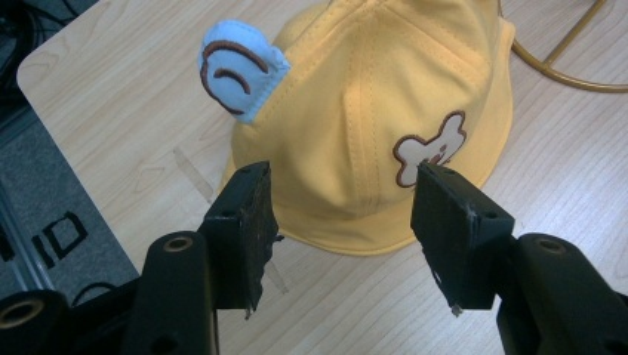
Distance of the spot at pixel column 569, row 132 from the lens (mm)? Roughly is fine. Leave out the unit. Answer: 231
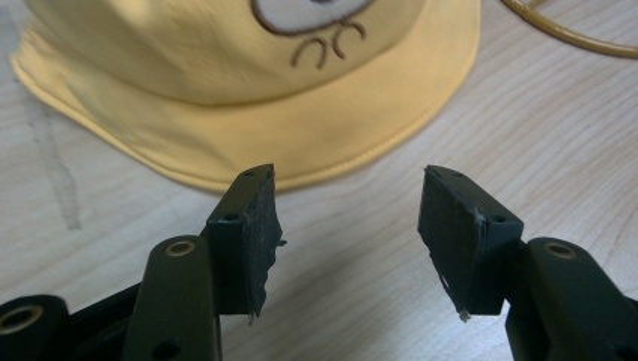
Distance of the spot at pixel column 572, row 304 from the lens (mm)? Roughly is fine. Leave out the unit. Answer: 54
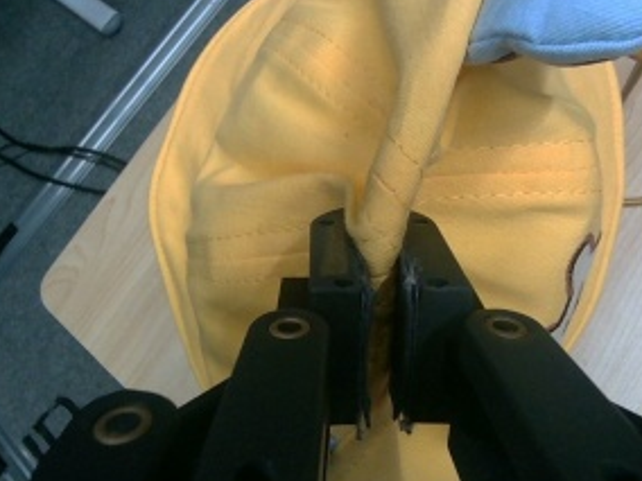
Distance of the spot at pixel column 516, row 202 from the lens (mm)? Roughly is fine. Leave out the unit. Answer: 124
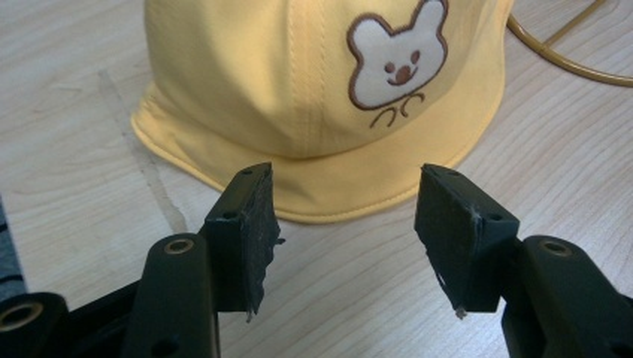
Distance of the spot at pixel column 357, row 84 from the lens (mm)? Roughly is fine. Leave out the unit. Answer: 125
